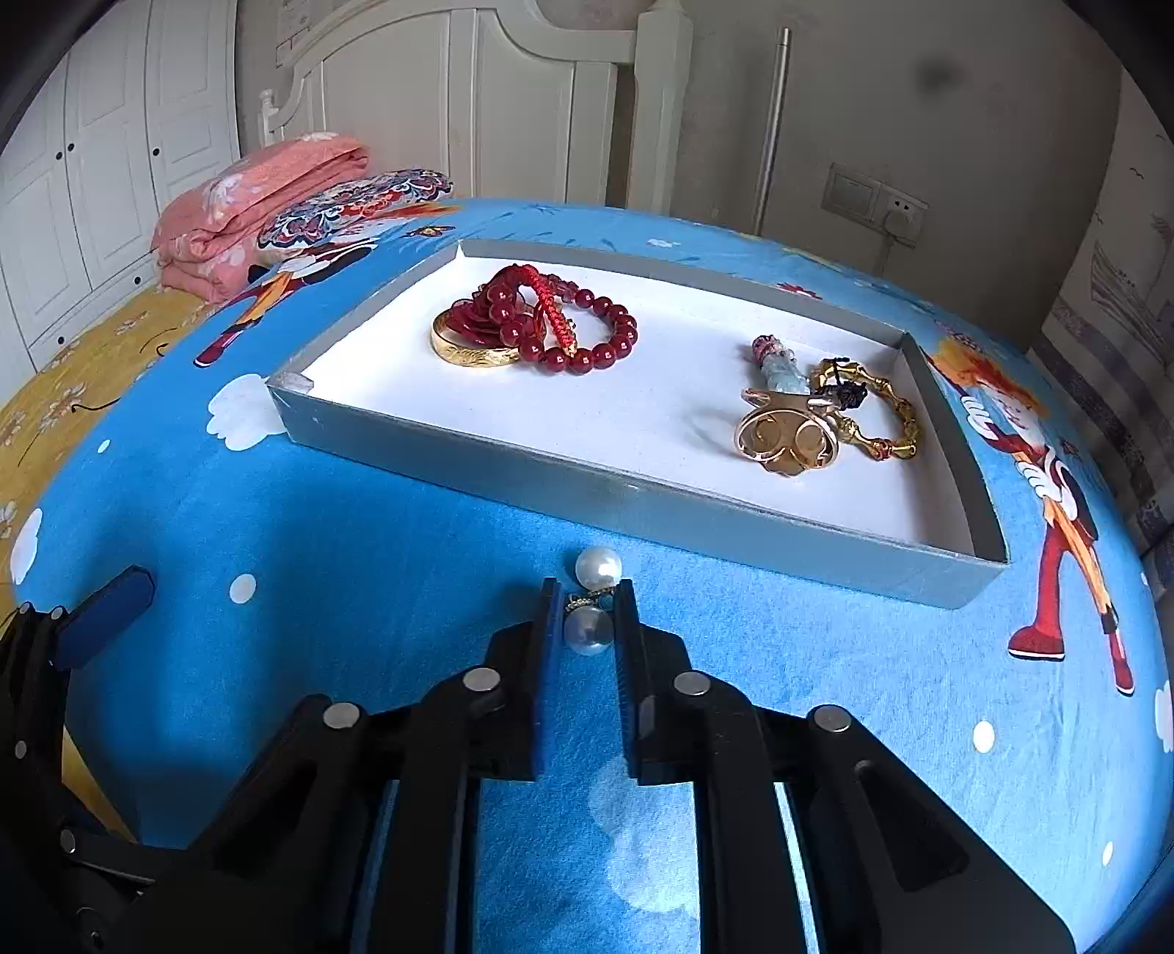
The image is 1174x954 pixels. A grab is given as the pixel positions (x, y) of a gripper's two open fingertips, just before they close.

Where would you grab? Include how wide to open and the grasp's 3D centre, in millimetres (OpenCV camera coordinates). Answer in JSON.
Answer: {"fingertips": [[690, 415], [861, 488]], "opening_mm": 76, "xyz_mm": [73, -13, 167]}

